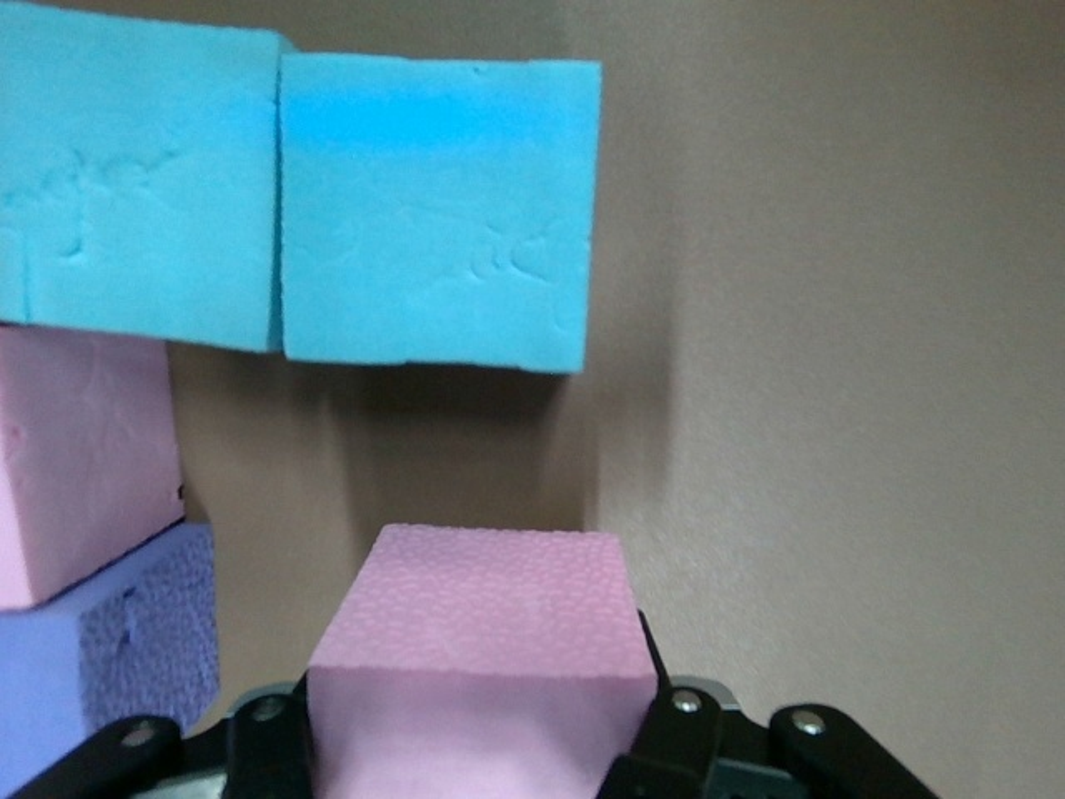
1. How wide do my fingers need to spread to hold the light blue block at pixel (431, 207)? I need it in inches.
About 2.4 inches.
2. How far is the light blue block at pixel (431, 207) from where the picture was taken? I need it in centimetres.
About 12.5 centimetres.
